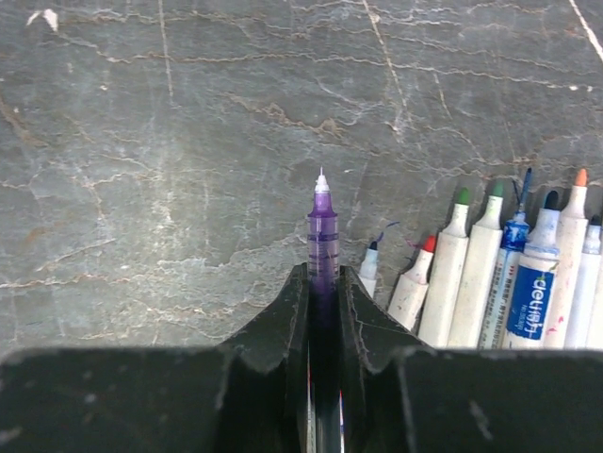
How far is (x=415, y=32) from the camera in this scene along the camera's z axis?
16.3cm

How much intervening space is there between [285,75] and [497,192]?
10.2 centimetres

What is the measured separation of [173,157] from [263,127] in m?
0.039

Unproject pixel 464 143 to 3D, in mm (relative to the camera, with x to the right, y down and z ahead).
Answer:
(69, -35, 168)

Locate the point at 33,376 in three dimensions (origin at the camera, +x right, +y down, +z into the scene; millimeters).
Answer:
(-22, 12, 35)

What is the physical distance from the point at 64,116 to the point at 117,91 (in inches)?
0.94

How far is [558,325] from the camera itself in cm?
16.6

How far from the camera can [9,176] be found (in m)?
0.174

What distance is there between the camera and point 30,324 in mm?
183

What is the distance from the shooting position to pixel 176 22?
0.540 feet

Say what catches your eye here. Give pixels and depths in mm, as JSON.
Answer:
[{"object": "table", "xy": [122, 142], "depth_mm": 171}, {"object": "purple pen", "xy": [322, 222], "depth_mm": 118}]

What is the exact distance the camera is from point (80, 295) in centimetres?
18.1

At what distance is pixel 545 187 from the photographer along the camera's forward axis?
169mm

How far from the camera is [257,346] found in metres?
0.078

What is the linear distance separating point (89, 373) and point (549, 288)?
0.164 meters
